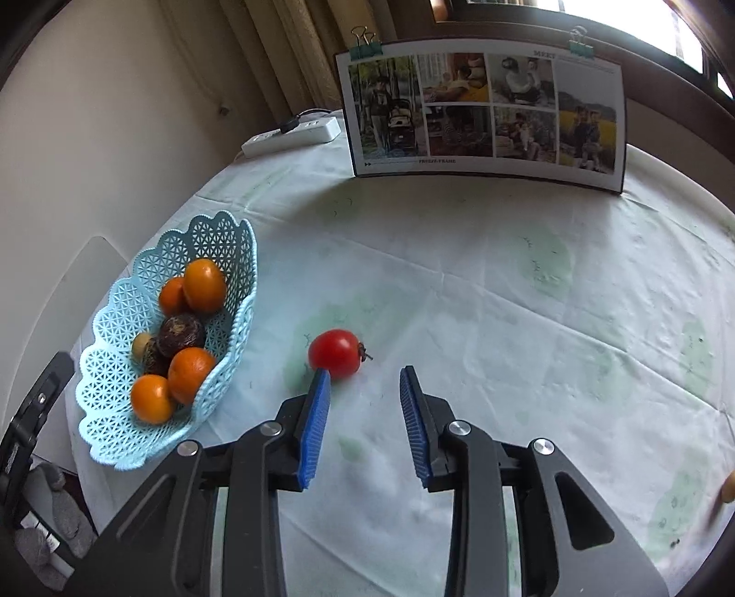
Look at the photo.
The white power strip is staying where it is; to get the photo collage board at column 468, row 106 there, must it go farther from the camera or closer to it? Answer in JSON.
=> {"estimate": "farther"}
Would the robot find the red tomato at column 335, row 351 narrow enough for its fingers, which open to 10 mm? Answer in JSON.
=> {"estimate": false}
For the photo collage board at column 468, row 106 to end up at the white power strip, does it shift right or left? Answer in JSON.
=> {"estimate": "left"}
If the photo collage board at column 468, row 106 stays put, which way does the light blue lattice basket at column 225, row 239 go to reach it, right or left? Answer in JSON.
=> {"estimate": "right"}
